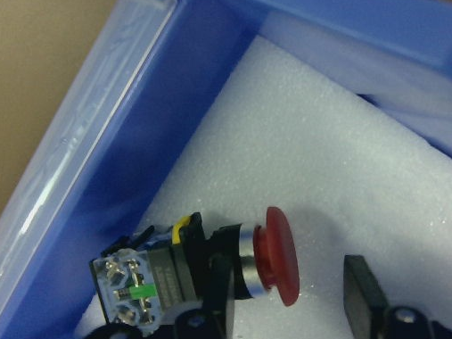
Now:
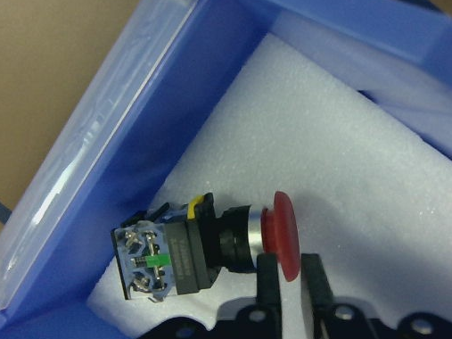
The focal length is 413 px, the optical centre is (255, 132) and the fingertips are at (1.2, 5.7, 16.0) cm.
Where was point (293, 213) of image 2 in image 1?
[289, 230]
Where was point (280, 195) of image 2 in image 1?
[273, 211]
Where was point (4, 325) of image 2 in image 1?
out of view
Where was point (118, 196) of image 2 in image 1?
[100, 220]
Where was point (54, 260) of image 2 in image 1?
[32, 295]
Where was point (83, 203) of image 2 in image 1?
[61, 230]
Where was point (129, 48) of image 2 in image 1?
[108, 55]
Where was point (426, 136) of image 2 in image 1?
[434, 140]
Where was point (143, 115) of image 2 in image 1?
[123, 130]
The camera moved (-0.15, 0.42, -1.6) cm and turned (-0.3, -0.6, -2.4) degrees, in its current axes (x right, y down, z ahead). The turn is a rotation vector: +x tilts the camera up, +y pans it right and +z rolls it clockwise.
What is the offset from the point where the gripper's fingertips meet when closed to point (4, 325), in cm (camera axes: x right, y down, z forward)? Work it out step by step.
In image 1: out of view, so can't triangulate
Depth ≈ 17.9 cm
Right of the camera = (x - centre x) × depth / focal length = (4 - 255) × 17.9 / 413 = -10.9 cm
Down from the camera = (y - centre y) × depth / focal length = (325 - 132) × 17.9 / 413 = 8.4 cm
Offset = (right, down, depth) - fingertips = (-10.9, 8.4, 17.9) - (1.2, 5.7, 16.0) = (-12.1, 2.7, 1.9) cm
Would the fingertips close on that exact spot? no
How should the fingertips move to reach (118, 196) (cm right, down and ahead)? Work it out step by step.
In image 1: (100, 220)
Lens distortion: small
Corrected for the turn = (100, 220) rotated by (0.3, 0.6, 2.4) degrees = (102, 211)
Disparity in x = 102 - 118 = -16 px
Pixels from centre = 102 - 255 = -153 px
Depth = (focal length × move right - pixels from centre × move ahead) / disparity = (413 × (-0.15) - (-153) × (-1.6)) / (-16) = (-61.95 - 244.8) / (-16) = -306.75 / (-16) = 19.2 cm
Right of the camera = (x - centre x) × depth / focal length = (118 - 255) × 19.2 / 413 = -6.4 cm
Down from the camera = (y - centre y) × depth / focal length = (196 - 132) × 19.2 / 413 = 3.0 cm
Offset = (right, down, depth) - fingertips = (-6.4, 3.0, 19.2) - (1.2, 5.7, 16.0) = (-7.6, -2.7, 3.2) cm
Would the fingertips close on that exact spot? no
